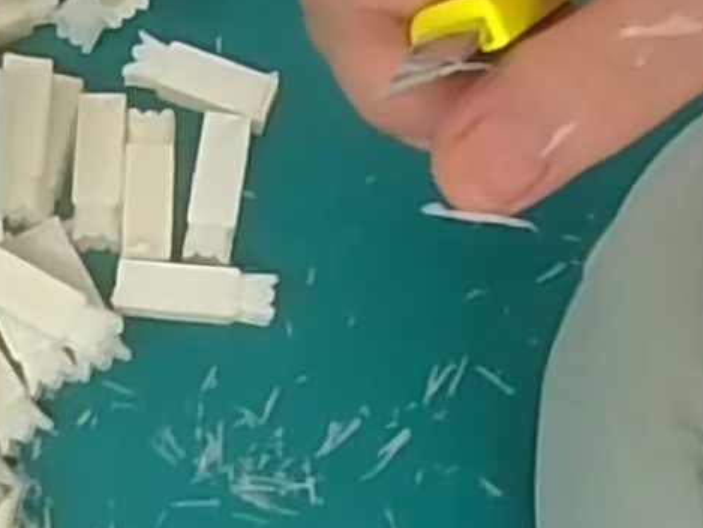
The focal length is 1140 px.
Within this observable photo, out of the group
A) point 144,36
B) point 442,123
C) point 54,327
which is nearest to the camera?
point 442,123

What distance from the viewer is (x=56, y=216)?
1.445 ft

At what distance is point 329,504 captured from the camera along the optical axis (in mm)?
445

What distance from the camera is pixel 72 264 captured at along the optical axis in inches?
17.20

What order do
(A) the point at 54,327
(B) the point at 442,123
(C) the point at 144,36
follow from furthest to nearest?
(C) the point at 144,36 → (A) the point at 54,327 → (B) the point at 442,123

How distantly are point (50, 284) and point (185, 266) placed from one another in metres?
0.053

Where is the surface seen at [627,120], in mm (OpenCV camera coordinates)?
(40, -21, 173)

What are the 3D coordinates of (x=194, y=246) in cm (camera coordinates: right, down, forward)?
(-6.1, -0.7, 44.2)

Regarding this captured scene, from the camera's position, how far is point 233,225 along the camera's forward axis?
0.445 m

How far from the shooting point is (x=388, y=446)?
1.484ft

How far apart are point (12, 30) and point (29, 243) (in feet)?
0.316

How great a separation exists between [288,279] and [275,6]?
0.123 meters

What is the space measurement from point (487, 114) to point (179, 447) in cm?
29.9

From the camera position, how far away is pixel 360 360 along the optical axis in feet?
1.501

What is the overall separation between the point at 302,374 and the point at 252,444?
3.3cm

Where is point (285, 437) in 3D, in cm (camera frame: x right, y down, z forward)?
(-2.6, 6.7, 44.9)

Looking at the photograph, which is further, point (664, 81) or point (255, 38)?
point (255, 38)

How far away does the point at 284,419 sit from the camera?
450mm

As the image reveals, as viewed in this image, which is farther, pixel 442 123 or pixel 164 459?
pixel 164 459

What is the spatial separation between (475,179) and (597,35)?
0.092ft

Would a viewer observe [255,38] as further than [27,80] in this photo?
Yes

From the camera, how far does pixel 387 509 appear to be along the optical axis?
44.8 centimetres

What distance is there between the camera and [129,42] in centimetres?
46.2
